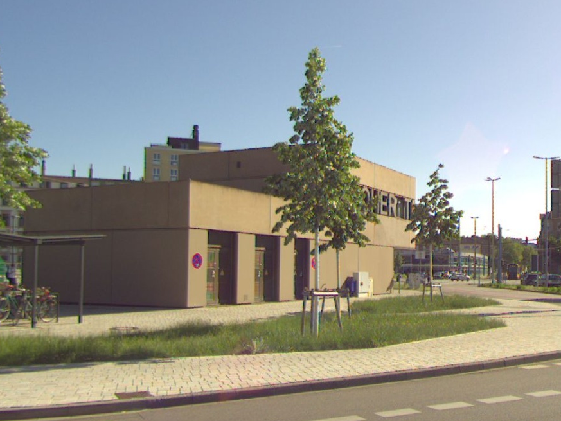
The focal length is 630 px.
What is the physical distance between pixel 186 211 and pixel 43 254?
25.1 feet

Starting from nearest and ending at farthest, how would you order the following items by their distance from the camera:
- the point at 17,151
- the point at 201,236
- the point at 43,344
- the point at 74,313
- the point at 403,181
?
the point at 43,344 → the point at 17,151 → the point at 74,313 → the point at 201,236 → the point at 403,181

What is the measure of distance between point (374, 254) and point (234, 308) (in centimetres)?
1661

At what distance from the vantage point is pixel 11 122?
12.6 m

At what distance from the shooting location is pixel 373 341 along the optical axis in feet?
39.8

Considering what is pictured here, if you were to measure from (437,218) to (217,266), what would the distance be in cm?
915

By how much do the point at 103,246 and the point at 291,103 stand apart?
47.8ft

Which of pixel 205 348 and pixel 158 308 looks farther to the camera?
pixel 158 308

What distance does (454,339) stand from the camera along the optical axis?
11973mm

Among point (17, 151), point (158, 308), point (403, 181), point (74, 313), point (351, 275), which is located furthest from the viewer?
point (403, 181)

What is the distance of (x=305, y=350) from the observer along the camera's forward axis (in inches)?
424

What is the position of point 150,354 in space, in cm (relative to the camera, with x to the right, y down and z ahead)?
(-215, 234, 1102)

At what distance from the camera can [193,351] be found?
11.4 meters

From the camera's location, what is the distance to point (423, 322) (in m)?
15.0

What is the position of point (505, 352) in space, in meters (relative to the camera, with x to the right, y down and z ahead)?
(3.63, 2.21, 9.73)

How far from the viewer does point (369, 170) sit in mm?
36926

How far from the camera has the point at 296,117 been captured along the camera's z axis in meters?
13.4

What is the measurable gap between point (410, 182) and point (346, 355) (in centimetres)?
3345

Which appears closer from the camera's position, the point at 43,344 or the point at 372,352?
the point at 372,352

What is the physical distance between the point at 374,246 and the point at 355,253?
255 centimetres

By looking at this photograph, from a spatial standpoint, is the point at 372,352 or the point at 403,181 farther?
the point at 403,181

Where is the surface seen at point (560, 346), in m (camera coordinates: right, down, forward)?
(4.93, 2.29, 10.46)

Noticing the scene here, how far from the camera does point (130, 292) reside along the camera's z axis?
83.3ft
